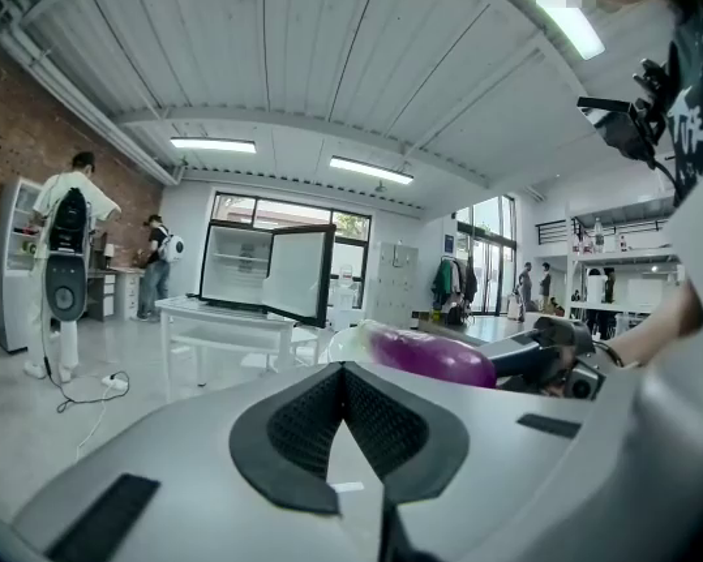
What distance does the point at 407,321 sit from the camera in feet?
13.36

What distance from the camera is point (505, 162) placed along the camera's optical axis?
2.19m

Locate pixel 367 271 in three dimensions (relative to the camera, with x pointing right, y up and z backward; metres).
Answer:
(0.341, 0.197, -4.267)

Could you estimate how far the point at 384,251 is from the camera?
3.86 metres

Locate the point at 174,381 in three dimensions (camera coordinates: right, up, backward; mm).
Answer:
(-1454, -875, -1194)

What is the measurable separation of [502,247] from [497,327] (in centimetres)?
288.3

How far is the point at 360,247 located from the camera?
168.26 inches

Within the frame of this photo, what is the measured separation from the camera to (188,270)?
129.69 inches

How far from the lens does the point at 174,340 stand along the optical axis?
87.6cm

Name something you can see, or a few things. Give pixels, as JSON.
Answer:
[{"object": "eggplant", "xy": [429, 359]}, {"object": "black backpack", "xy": [72, 215]}]

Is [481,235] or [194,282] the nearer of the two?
[194,282]

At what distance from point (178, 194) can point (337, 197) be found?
3.51 m

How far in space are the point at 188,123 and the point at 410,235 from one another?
463.3cm

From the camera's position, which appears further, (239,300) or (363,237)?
(363,237)

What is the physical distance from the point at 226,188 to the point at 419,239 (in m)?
4.50

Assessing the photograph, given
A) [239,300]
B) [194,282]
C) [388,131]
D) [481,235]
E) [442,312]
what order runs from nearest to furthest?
[239,300] → [388,131] → [194,282] → [442,312] → [481,235]

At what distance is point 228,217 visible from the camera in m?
3.67

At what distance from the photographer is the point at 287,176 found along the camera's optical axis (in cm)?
348.3
